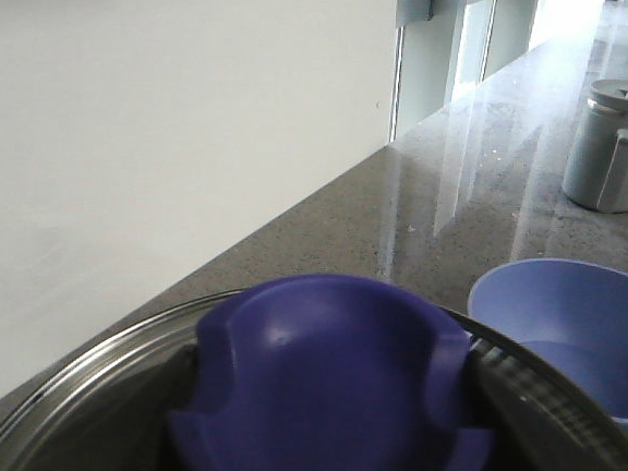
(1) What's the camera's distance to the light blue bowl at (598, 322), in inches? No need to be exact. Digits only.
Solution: 16
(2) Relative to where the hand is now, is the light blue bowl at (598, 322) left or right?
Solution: right
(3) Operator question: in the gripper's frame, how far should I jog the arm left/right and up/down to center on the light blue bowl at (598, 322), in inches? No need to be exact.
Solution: right: 8 and down: 5
